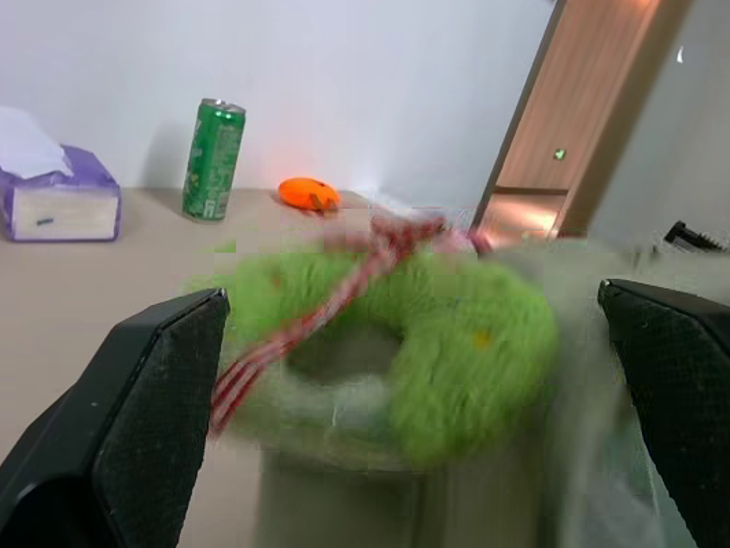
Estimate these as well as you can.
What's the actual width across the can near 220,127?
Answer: 5.1 centimetres
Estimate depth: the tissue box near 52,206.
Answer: 48.5 centimetres
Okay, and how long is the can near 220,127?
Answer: 14.1 centimetres
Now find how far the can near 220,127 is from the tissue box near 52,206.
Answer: 20.7 centimetres
